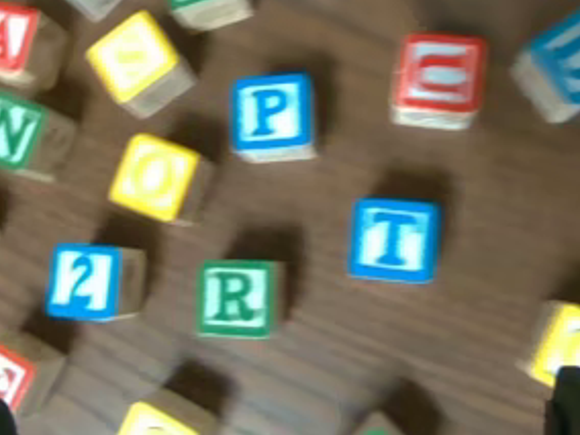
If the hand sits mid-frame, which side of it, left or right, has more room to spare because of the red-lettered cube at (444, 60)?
Left.

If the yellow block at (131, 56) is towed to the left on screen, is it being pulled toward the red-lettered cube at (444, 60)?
No.

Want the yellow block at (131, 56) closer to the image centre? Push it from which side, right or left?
Left.

